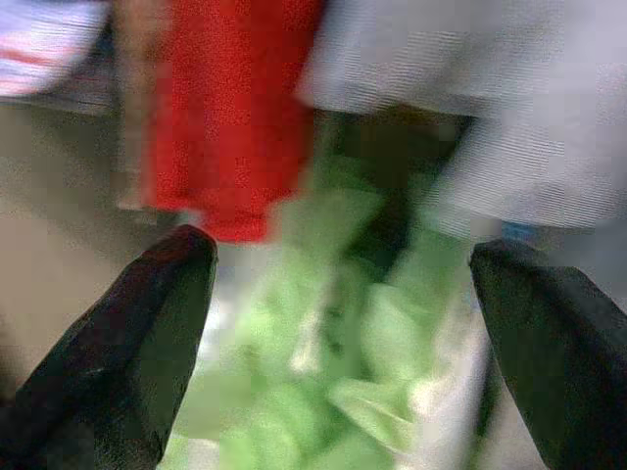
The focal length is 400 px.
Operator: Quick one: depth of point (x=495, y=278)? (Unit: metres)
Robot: About 0.089 metres.
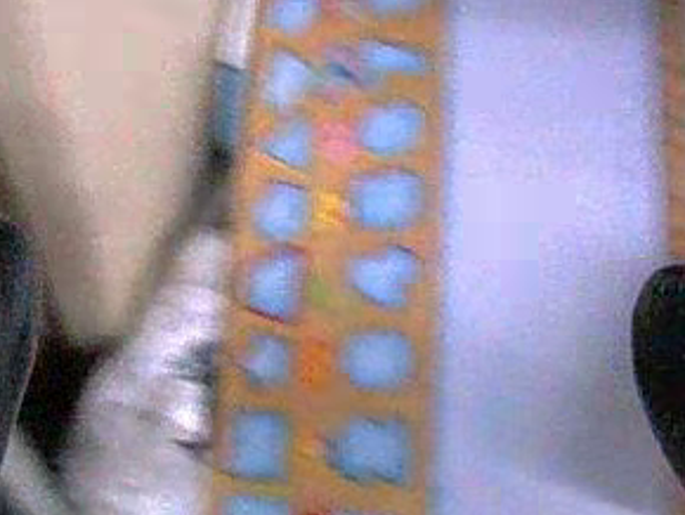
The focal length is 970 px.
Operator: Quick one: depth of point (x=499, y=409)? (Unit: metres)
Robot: About 0.393 metres.
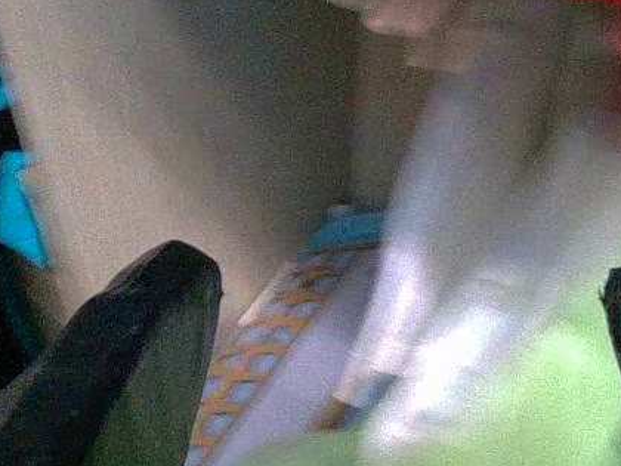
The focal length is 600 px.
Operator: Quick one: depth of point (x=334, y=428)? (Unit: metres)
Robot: About 0.514 metres.
